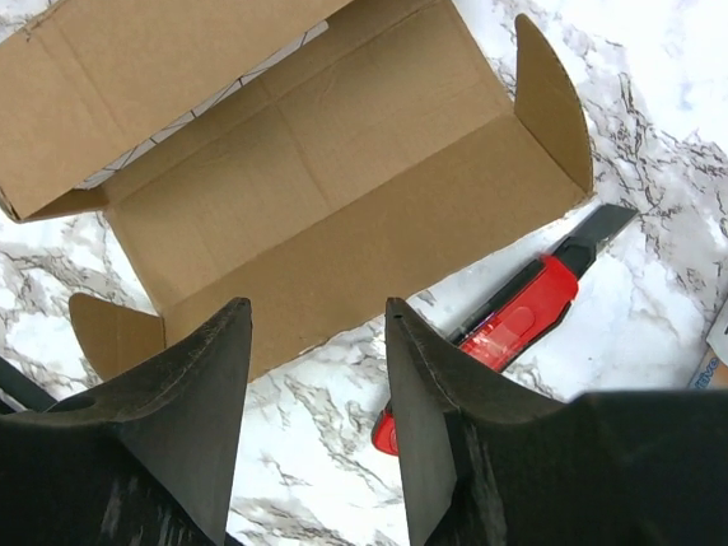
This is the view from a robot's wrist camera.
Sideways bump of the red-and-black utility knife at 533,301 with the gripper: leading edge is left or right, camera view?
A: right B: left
A
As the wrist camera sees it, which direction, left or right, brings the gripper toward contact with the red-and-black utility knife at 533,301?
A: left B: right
B
